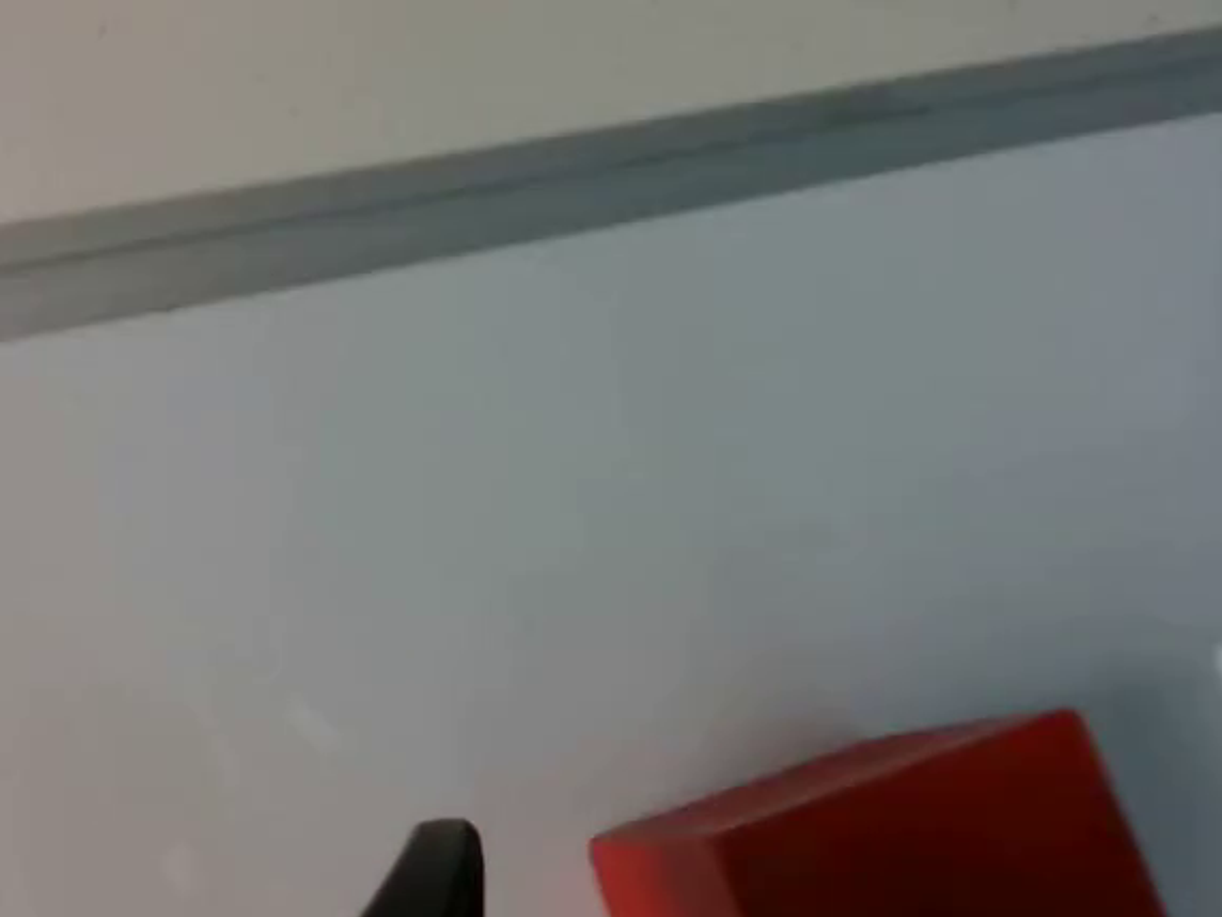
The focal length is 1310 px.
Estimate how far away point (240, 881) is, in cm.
18.1
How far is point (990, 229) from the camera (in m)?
0.248
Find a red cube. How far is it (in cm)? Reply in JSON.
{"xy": [934, 877], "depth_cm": 14.8}
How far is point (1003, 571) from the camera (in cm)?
22.7
